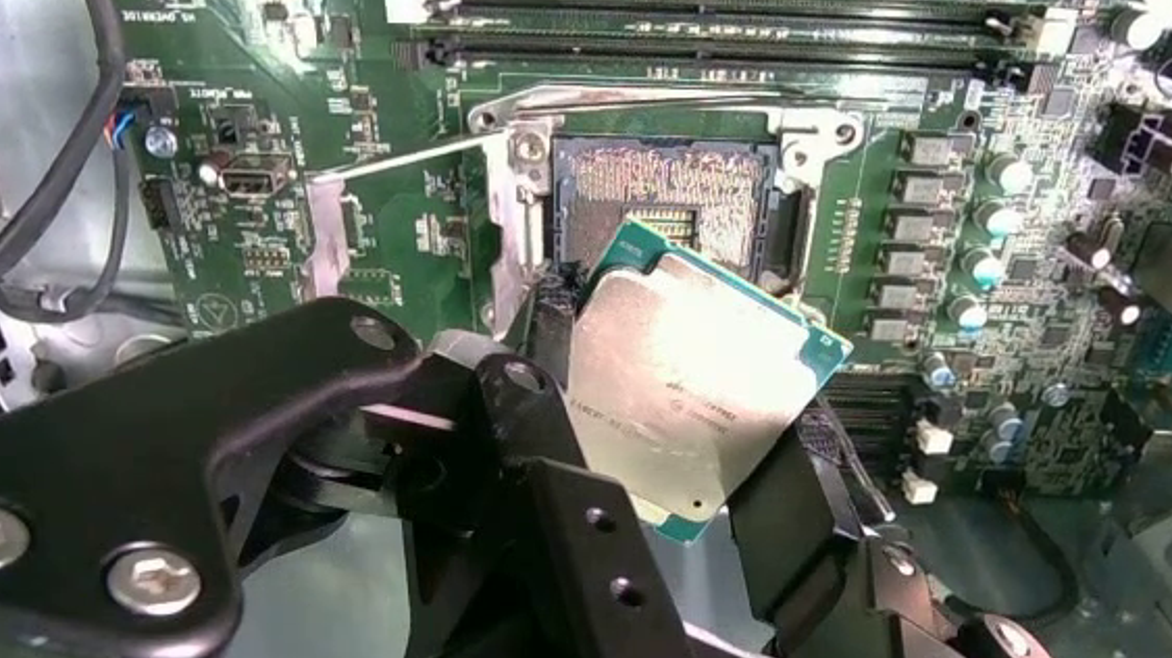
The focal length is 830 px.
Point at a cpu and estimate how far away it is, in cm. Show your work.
Pixel: (710, 357)
Endpoints: (573, 328), (772, 446)
Apparent span = sqrt((772 - 573)^2 + (446 - 328)^2) = 231 px
Real span: about 4.1 cm
Depth = focal length * real span / apparent span = 830 * 4.1 / 231 = 14.7 cm
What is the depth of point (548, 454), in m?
0.103
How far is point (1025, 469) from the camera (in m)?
0.277
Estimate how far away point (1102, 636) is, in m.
0.233
